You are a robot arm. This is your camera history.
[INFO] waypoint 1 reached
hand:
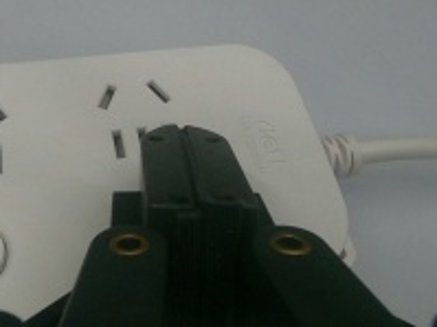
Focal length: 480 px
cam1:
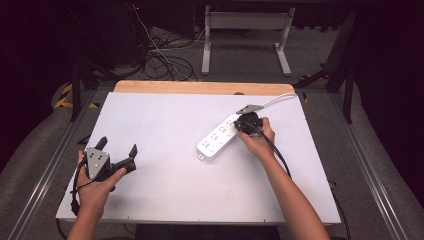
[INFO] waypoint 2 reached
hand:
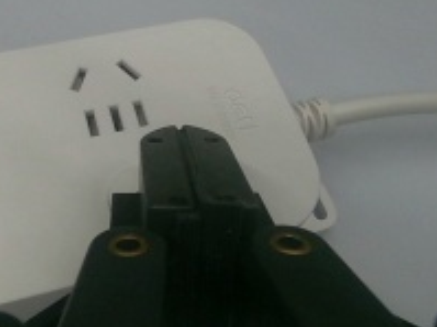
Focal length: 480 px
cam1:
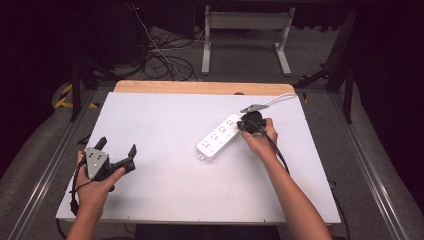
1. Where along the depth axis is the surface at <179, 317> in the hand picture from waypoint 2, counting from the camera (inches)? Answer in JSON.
{"estimate_in": 3.2}
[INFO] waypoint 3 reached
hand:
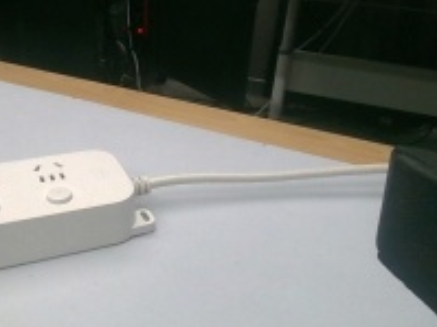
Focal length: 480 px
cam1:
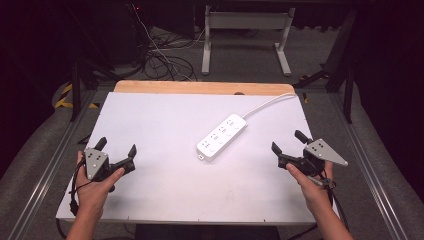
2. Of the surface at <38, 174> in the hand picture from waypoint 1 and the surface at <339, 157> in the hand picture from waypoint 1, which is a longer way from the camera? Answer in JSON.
{"estimate": "surface at <339, 157> in the hand picture from waypoint 1"}
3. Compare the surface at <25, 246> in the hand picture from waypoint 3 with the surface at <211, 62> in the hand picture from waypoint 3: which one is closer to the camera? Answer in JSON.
{"estimate": "surface at <25, 246> in the hand picture from waypoint 3"}
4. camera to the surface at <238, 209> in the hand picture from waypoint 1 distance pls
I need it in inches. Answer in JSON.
{"estimate_in": 3.0}
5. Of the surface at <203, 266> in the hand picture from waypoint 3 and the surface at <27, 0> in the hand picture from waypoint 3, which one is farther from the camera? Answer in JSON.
{"estimate": "surface at <27, 0> in the hand picture from waypoint 3"}
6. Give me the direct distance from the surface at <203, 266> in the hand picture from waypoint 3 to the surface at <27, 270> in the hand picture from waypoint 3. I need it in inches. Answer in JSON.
{"estimate_in": 4.0}
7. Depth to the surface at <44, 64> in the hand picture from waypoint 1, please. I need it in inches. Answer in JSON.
{"estimate_in": 4.7}
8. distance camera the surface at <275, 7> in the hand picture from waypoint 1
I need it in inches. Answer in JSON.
{"estimate_in": 7.7}
